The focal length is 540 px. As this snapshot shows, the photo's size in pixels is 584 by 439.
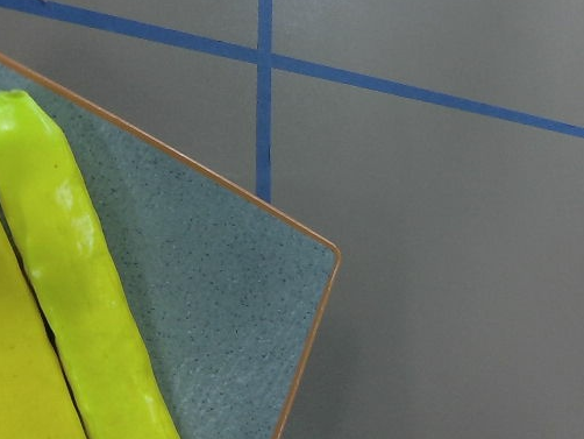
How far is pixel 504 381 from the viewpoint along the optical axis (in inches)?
16.20

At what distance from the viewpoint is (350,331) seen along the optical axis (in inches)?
13.91

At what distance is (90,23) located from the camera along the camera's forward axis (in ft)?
0.97

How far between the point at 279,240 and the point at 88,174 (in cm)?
9.6

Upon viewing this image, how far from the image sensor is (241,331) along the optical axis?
26.6 centimetres

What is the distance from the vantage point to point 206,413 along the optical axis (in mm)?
256

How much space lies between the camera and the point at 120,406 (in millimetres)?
221

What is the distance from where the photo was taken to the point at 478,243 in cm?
41.8

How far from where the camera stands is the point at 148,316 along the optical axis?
251mm

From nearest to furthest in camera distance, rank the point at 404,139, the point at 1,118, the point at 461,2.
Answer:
the point at 1,118, the point at 404,139, the point at 461,2

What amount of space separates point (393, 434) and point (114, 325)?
216 mm

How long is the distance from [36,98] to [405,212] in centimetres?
25.4

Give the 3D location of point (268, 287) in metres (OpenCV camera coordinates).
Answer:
(-0.012, 0.034, 0.271)

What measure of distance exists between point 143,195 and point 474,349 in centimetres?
27.4

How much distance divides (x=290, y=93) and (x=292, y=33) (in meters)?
0.04

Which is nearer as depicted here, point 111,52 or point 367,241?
point 111,52

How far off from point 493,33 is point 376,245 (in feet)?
0.75

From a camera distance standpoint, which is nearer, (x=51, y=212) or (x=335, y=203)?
(x=51, y=212)

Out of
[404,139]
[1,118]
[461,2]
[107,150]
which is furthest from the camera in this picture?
[461,2]

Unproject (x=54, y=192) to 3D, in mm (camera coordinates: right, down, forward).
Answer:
(-93, -10, 209)

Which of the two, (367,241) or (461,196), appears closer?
(367,241)

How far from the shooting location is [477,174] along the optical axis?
1.401ft

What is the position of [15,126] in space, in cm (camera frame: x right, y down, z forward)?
(-10.6, -3.6, 20.2)
